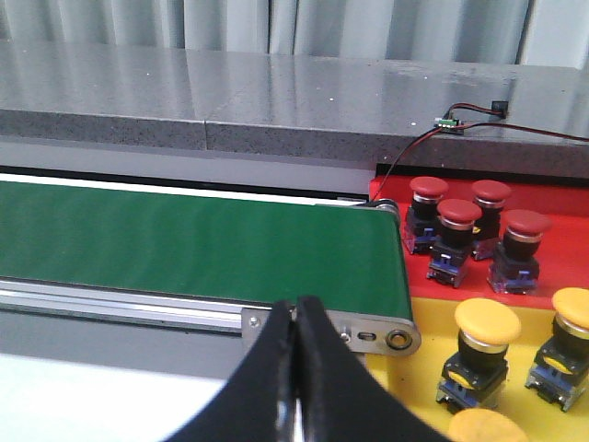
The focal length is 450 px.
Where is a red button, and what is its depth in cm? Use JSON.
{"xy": [458, 211], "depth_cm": 40.3}
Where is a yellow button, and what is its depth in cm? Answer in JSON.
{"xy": [485, 319], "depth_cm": 27.3}
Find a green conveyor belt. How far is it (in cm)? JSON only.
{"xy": [212, 248], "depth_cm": 35.4}
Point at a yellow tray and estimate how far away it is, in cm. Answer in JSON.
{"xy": [409, 377], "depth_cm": 33.2}
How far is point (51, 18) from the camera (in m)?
1.156
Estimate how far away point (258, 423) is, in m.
0.065
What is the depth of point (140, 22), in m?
1.137
